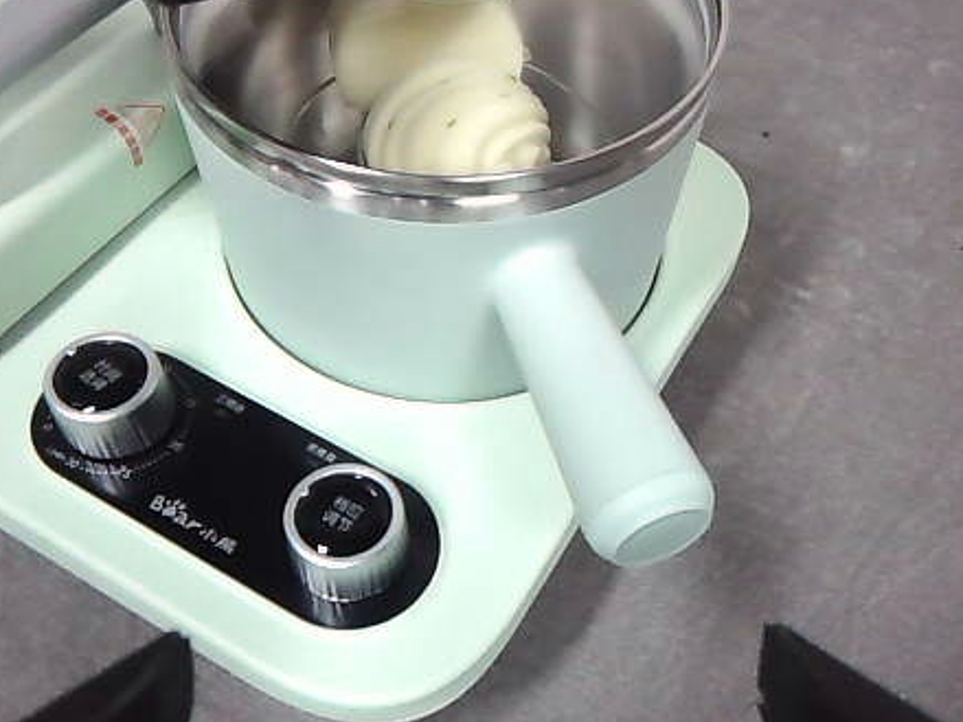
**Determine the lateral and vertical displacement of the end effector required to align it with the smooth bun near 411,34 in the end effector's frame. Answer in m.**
Left 0.021 meters; up 0.074 meters

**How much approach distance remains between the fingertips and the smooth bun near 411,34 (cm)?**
23.1 centimeters

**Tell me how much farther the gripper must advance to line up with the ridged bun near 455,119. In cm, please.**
19.9 centimeters

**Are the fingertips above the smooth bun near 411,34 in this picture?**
No

